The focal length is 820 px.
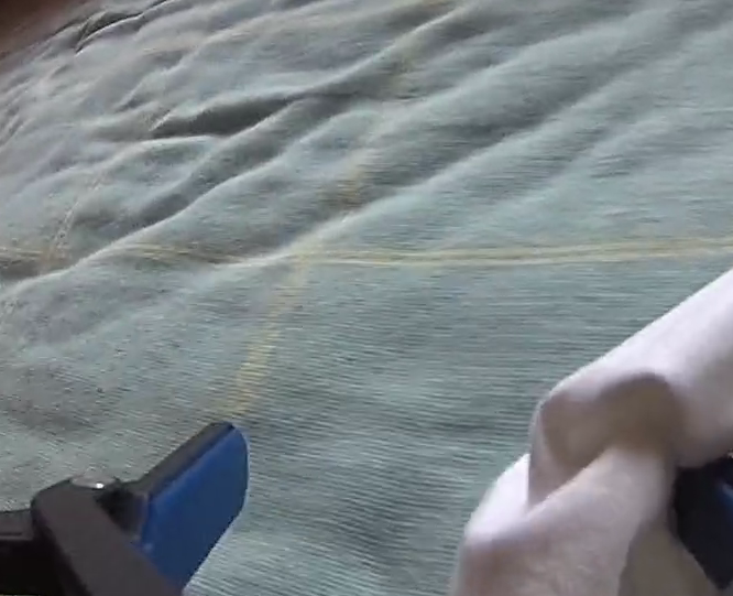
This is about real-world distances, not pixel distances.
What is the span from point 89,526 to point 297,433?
0.461ft

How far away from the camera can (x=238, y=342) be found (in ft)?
0.864

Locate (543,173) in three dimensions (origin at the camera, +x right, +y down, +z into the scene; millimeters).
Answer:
(54, -38, 247)

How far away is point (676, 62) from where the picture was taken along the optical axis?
0.250 metres

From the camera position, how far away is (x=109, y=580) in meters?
0.077

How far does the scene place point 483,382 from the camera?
0.686ft

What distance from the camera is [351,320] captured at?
24.6cm

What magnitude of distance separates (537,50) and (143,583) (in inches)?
10.12

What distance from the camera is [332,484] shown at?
0.212 meters

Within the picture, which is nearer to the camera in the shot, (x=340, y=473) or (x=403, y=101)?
(x=340, y=473)

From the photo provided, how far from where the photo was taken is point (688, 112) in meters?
0.233

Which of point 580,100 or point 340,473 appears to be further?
point 580,100

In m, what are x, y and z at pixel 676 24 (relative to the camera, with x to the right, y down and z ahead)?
(0.107, -0.095, 0.261)

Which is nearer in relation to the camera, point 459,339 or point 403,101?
point 459,339

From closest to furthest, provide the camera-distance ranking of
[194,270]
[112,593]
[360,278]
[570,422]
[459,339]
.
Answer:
[112,593] → [570,422] → [459,339] → [360,278] → [194,270]

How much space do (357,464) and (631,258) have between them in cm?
9.0

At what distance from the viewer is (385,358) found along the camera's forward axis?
0.755ft

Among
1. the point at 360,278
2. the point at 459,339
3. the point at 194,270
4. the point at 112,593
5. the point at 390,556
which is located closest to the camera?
the point at 112,593

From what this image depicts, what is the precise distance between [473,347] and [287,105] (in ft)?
0.555

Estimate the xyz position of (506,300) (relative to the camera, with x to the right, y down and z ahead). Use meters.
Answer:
(0.038, 0.001, 0.222)

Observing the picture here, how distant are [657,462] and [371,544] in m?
0.098

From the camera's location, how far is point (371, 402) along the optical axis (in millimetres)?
223

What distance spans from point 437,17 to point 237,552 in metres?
0.234
